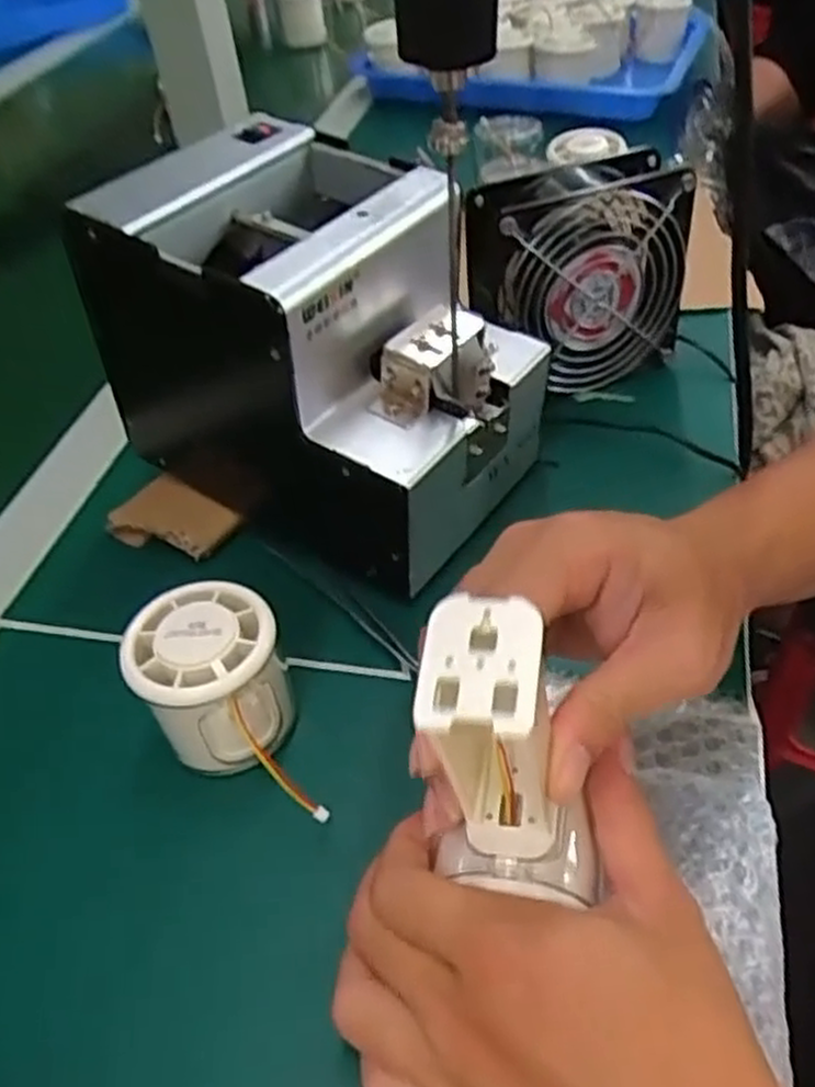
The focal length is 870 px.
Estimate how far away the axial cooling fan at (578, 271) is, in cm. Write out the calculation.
Opposite edges: (573, 166), (573, 395)
Actual span ≈ 13.2 cm
Span in the image = 395 - 166 = 229 px
Distance = focal length · actual span / span in the image = 870 · 13.2 / 229 = 50.1 cm
